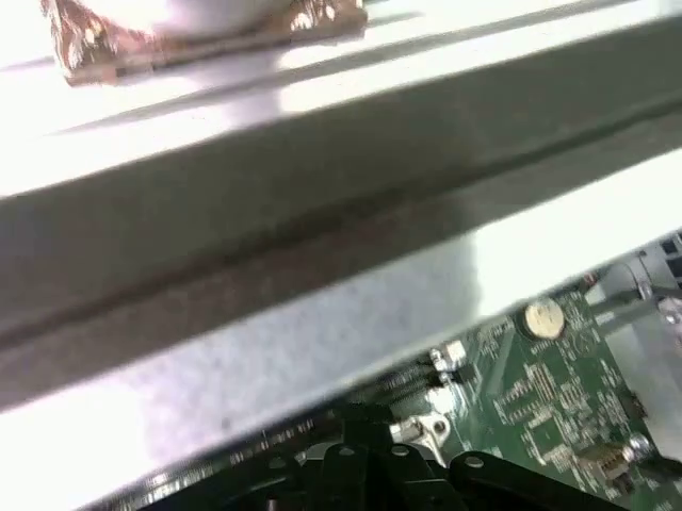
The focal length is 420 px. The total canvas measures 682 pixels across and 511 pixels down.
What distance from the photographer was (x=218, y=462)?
0.531 feet

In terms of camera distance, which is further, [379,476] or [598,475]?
[598,475]

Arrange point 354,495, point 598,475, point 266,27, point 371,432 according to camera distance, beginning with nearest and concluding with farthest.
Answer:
point 354,495, point 371,432, point 598,475, point 266,27

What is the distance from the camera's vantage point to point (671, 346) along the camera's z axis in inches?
8.96

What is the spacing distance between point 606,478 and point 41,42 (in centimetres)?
33.6

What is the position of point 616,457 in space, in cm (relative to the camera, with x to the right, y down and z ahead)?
(12.0, 8.5, 18.0)

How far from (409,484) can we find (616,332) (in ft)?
0.634

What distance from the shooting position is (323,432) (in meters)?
0.170

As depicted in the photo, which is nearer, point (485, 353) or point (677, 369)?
point (485, 353)

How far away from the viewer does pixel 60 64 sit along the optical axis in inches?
7.70

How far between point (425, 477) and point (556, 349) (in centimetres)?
13.8

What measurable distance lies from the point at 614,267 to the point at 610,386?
0.071m

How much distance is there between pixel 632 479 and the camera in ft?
0.634

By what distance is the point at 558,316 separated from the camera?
0.196m

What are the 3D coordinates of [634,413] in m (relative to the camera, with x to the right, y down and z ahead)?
(0.140, 0.072, 0.198)

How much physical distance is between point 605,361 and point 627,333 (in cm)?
3.5

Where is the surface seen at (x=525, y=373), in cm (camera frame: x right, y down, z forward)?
(8.6, 5.2, 19.4)

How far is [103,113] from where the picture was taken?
19.8 cm

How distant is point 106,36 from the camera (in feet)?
0.660

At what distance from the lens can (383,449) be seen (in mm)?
109

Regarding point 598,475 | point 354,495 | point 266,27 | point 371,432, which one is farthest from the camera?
point 266,27

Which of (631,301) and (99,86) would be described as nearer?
(99,86)

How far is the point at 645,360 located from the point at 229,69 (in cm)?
26.5
